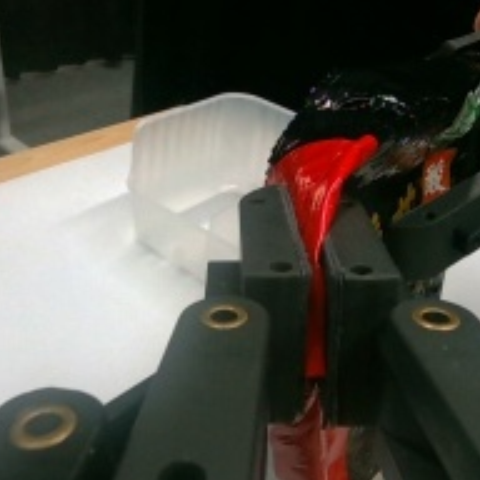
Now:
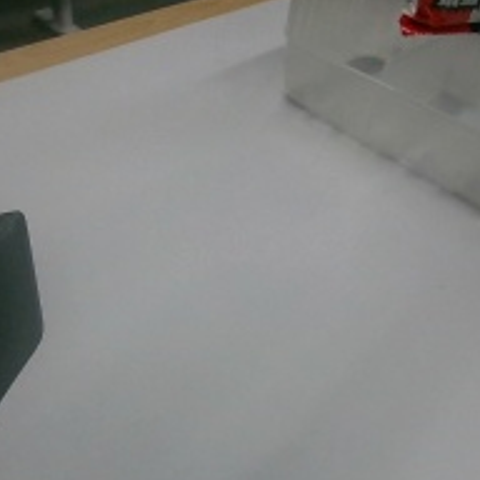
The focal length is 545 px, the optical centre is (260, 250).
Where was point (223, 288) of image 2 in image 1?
hidden
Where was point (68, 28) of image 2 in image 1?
[5, 141]
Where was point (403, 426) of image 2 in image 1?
out of view
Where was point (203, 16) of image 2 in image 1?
[79, 153]
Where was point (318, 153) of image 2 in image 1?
[158, 297]
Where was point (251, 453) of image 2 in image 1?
out of view
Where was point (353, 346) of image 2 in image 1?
out of view
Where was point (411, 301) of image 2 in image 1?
hidden
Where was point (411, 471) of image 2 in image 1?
out of view
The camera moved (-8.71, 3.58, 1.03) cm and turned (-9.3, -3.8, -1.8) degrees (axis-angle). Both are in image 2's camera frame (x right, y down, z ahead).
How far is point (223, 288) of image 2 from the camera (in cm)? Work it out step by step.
Match in image 1: hidden, so can't triangulate
Depth by eye ≈ 28.5 cm
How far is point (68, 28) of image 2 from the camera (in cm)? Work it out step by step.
Match in image 1: (5, 141)
Lens distortion: small
Without the rotation = (5, 141) rotated by (9.3, 3.8, 1.8) degrees = (42, 42)
Disparity in x = 42 - 68 = -26 px
Pixels from centre = 42 - 260 = -218 px
Depth = (focal length · move right - pixels from centre · move ahead) / disparity = (545 · (-8.71) - (-218) · 1.03) / (-26) = (-4746.95 - (-224.54)) / (-26) = -4522.41 / (-26) = 173.9 cm
